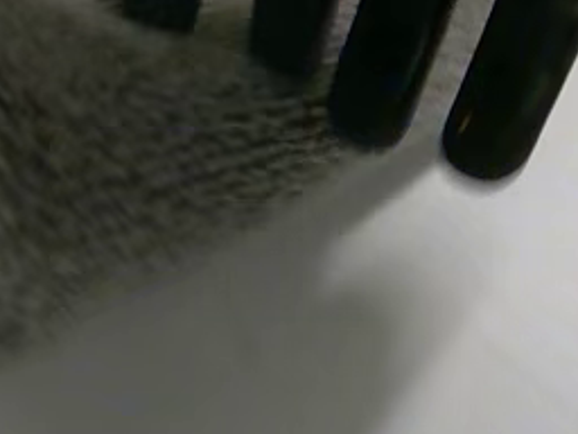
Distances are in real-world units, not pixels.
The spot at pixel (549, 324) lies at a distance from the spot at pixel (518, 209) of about 5.4cm.
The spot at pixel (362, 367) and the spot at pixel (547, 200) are 13.3cm apart.
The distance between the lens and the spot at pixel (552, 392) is 29.5cm.
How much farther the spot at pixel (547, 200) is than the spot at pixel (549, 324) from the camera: 4.8cm.
